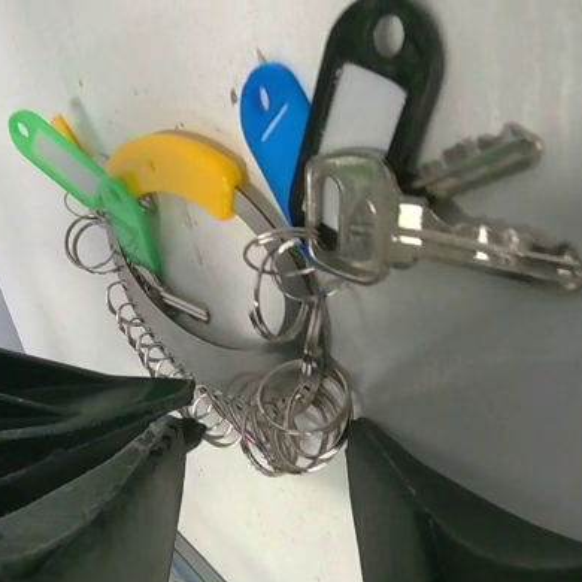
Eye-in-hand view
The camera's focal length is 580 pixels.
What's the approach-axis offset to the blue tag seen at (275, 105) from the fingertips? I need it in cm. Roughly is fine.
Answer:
4
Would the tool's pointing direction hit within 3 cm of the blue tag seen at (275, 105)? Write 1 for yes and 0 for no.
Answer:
0
